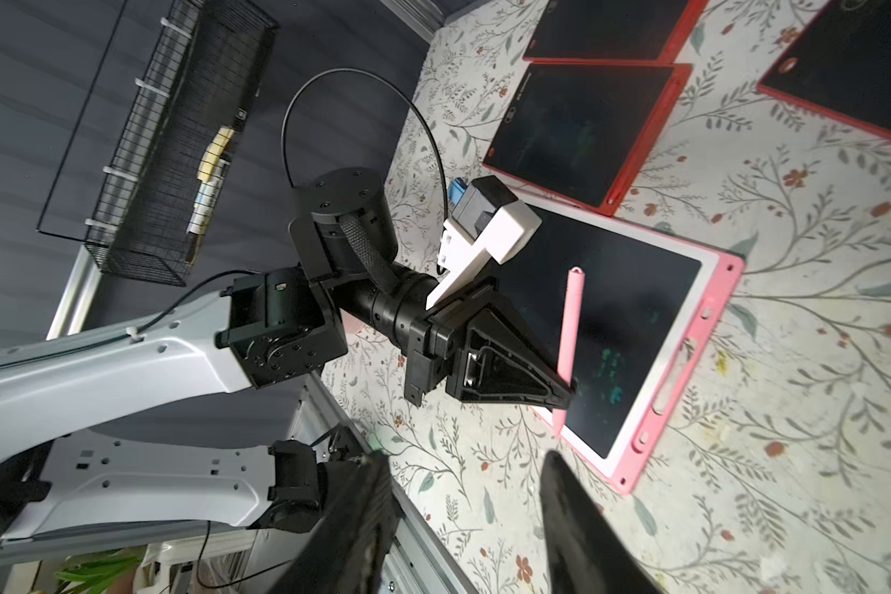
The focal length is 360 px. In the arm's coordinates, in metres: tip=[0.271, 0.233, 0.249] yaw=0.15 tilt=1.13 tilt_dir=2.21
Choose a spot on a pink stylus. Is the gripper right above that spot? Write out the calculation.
Pink stylus: at (574, 291)
Where the gripper would land: (716, 465)
Gap right in the image ≈ -0.024 m
Gap up in the image ≈ 0.089 m
Image right, in the arm's axes = (cos(yaw), sin(yaw)) = (cos(0.15), sin(0.15)) = (0.989, 0.149)
Image up, in the arm's axes = (-sin(yaw), cos(yaw)) = (-0.149, 0.989)
Move = gap right · image right + gap up · image up = -0.024 · (0.989, 0.149) + 0.089 · (-0.149, 0.989) = (-0.037, 0.084) m
New position = tip + move = (0.271, 0.233) + (-0.037, 0.084) = (0.234, 0.317) m
Length of the move = √((-0.037)² + 0.084²) = 0.092 m
Lined up (within 0.02 m)? 0.092 ≥ 0.02, so no
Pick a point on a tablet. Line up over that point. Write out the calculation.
Tablet: at (660, 285)
Where the gripper would land: (716, 465)
Gap right in the image ≈ -0.006 m
Gap up in the image ≈ 0.122 m
Image right, in the arm's axes = (cos(yaw), sin(yaw)) = (cos(0.15), sin(0.15)) = (0.989, 0.149)
Image up, in the arm's axes = (-sin(yaw), cos(yaw)) = (-0.149, 0.989)
Move = gap right · image right + gap up · image up = -0.006 · (0.989, 0.149) + 0.122 · (-0.149, 0.989) = (-0.024, 0.120) m
New position = tip + move = (0.271, 0.233) + (-0.024, 0.120) = (0.247, 0.353) m
Length of the move = √((-0.024)² + 0.120²) = 0.122 m
Lined up to begin with (within 0.02 m)? 0.122 ≥ 0.02, so no
